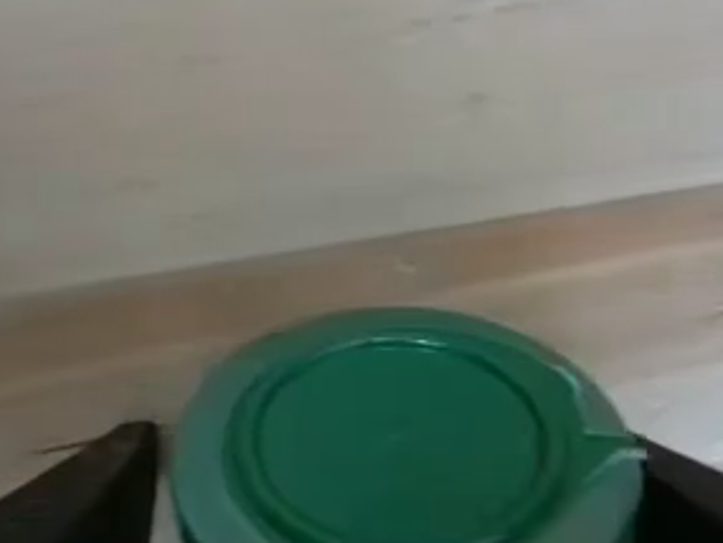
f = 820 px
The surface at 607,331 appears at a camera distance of 106mm.
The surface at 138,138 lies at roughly 84mm from the camera.
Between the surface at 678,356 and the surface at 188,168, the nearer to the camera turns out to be the surface at 188,168.
